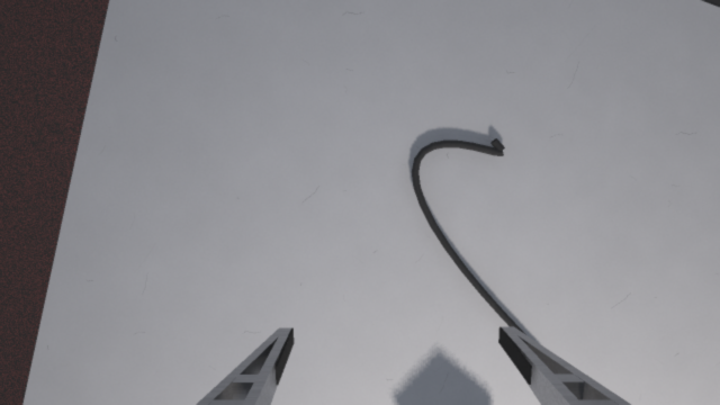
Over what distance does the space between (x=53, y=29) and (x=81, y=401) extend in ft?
4.123

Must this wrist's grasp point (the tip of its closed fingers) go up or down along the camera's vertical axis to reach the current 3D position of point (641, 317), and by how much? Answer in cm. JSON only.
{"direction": "down", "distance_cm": 3.4}

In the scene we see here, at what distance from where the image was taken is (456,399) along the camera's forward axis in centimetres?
23.6

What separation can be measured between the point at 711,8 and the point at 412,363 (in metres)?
0.297

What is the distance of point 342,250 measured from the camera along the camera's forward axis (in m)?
0.222

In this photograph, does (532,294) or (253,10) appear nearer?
(253,10)

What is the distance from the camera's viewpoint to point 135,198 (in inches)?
8.66

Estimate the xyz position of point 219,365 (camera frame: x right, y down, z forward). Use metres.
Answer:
(-0.103, 0.120, 0.236)

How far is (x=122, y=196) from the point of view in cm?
22.0

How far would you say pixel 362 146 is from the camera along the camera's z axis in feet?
0.695

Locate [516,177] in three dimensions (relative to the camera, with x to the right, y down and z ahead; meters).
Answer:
(0.104, -0.017, 0.213)

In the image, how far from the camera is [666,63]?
20.1 centimetres

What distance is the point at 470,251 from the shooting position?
220 mm

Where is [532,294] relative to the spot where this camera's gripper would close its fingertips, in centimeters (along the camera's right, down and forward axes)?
(10.8, 1.7, 11.1)

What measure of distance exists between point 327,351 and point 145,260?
0.145 metres

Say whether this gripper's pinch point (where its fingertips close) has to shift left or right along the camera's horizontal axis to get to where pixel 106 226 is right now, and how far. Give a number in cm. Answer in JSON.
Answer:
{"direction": "left", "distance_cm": 18.9}

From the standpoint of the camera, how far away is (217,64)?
8.13 inches

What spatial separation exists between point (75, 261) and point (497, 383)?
1.033 feet

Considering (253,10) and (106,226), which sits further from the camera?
(106,226)

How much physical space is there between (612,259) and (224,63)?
11.42 inches

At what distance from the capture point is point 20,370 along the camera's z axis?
3.799ft

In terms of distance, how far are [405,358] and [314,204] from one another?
5.10 inches

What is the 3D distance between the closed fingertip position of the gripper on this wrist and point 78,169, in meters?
0.240

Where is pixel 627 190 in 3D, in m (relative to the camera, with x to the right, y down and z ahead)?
(0.177, -0.008, 0.212)
